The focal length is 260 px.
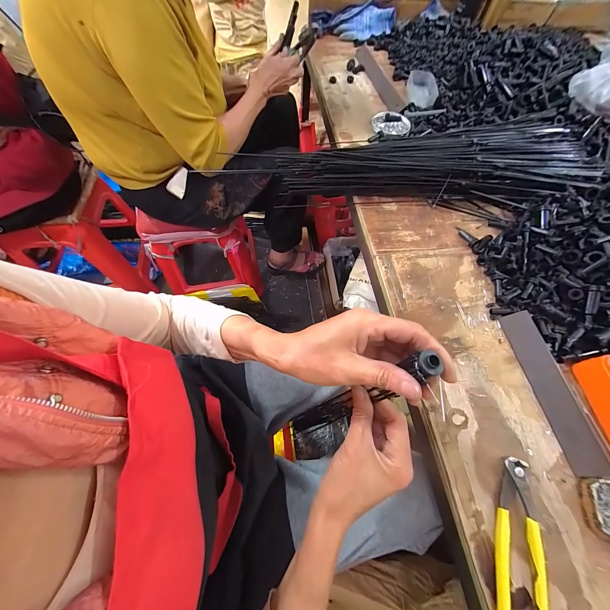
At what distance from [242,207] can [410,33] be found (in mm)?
728

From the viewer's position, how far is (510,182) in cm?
50.4

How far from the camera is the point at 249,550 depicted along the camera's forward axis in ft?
1.39

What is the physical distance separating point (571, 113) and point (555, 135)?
136 millimetres

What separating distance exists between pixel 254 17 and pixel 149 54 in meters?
1.77

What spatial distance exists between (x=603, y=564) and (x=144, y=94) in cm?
95.1

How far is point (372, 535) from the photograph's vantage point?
0.35 m

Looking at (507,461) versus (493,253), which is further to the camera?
(493,253)

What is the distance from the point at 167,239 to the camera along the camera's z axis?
2.744ft

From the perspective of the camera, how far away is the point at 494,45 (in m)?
0.72

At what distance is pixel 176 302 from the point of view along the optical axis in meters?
0.37

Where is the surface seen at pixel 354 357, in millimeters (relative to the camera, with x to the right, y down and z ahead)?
(41, 43, 214)

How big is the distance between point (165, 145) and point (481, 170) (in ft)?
2.21

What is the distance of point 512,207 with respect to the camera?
0.51 meters

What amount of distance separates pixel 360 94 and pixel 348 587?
3.915ft

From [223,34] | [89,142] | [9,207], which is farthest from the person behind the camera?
[223,34]

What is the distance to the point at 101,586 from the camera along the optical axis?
0.510 feet

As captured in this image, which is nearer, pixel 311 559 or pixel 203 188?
pixel 311 559

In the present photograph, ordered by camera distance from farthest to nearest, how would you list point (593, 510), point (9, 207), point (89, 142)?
point (9, 207) → point (89, 142) → point (593, 510)

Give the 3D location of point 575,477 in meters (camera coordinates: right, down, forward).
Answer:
(0.338, 0.216, 0.327)

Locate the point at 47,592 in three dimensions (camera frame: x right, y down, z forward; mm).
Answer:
(-141, 158, 144)

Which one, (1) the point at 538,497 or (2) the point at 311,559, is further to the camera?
(1) the point at 538,497

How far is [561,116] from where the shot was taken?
0.58 m
